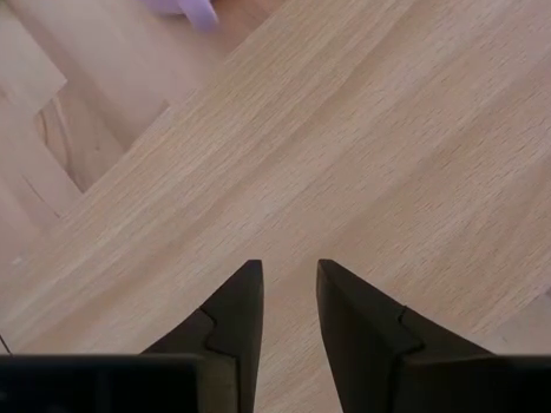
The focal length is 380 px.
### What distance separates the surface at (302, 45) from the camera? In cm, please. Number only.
20.6

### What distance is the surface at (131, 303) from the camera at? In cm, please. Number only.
20.7

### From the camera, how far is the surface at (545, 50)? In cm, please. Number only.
18.4

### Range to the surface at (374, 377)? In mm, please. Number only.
71

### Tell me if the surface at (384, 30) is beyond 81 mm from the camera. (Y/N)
Y.

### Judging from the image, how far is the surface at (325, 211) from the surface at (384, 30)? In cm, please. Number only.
9.9

